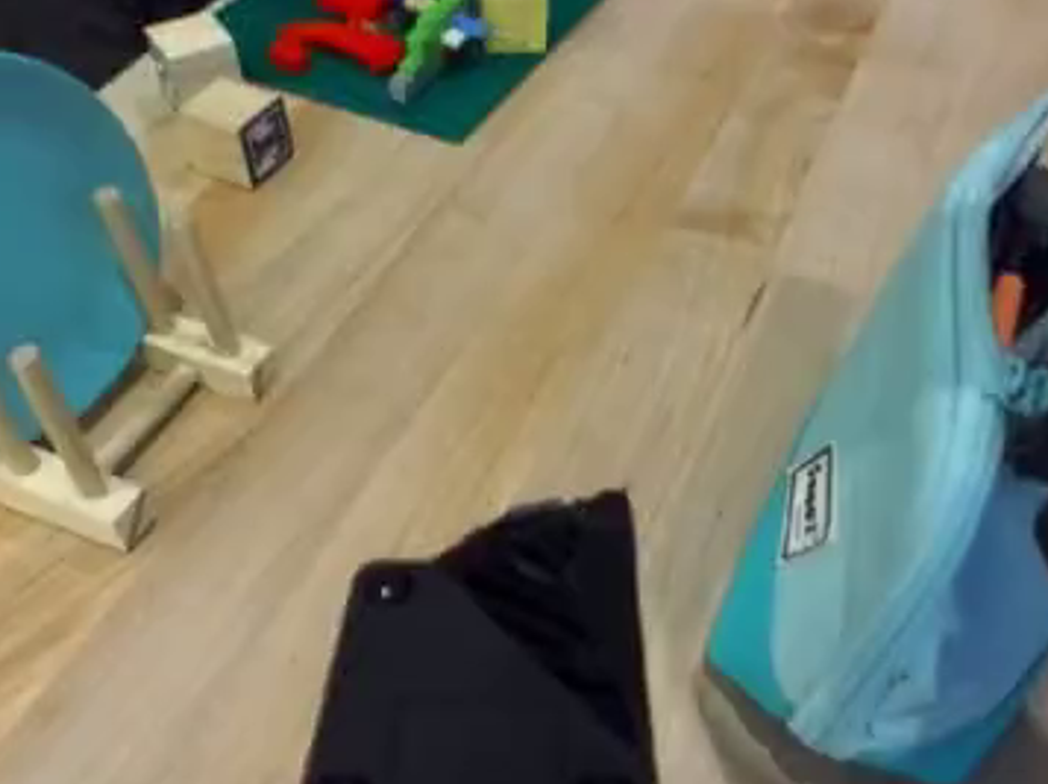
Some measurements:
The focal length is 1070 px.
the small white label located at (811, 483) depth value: 29.9 centimetres
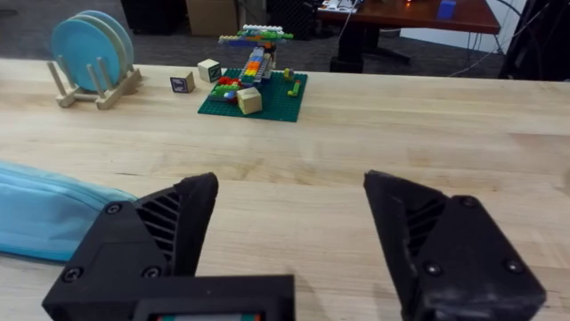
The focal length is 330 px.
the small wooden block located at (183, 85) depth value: 56.3 centimetres
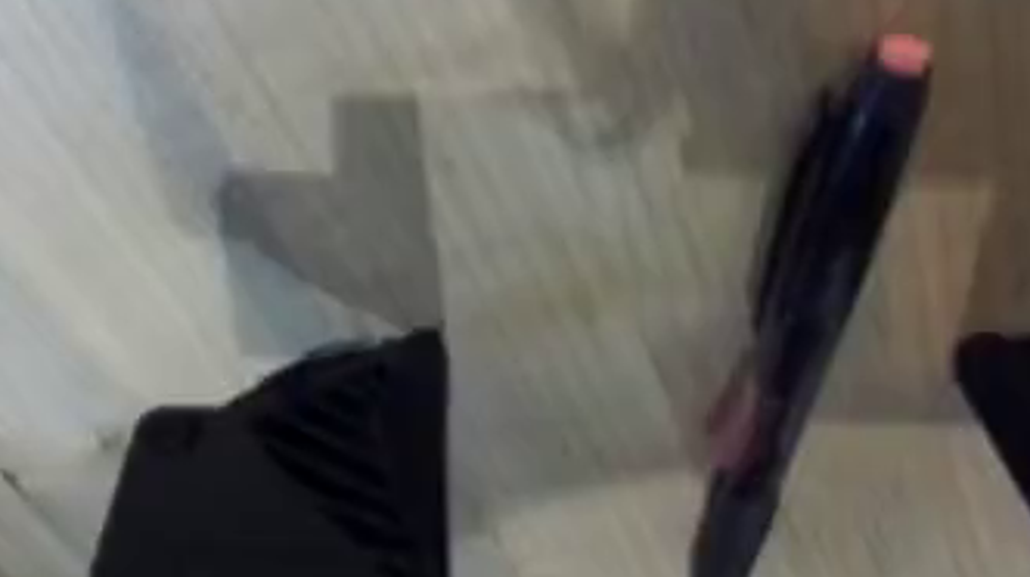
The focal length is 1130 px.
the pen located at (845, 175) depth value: 17.4 centimetres
